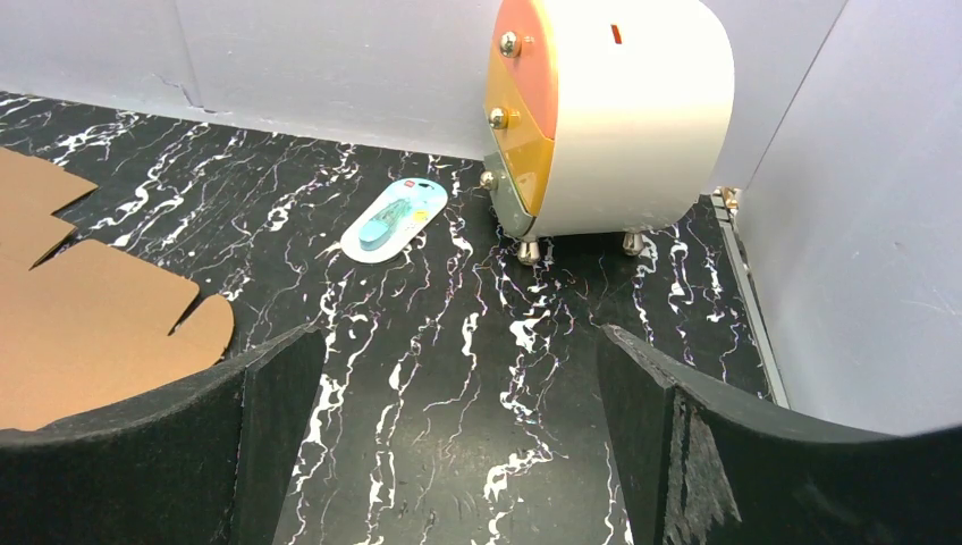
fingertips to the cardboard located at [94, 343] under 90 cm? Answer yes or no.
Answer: yes
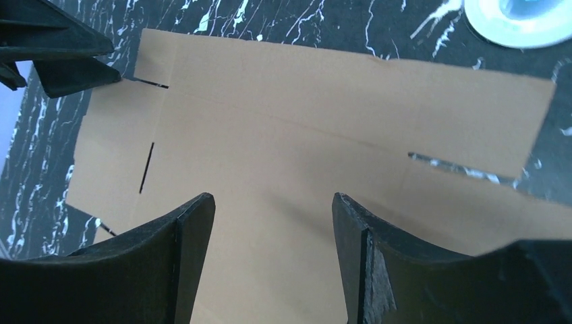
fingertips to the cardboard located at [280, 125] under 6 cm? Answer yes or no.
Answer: no
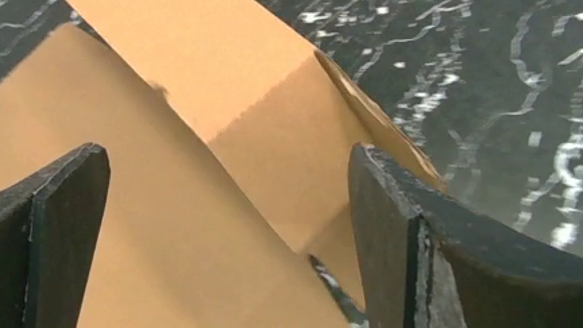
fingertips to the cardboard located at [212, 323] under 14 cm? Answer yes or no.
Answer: no
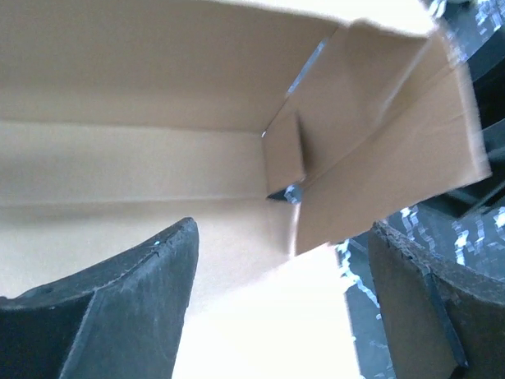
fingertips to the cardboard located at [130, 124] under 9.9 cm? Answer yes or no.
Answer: no
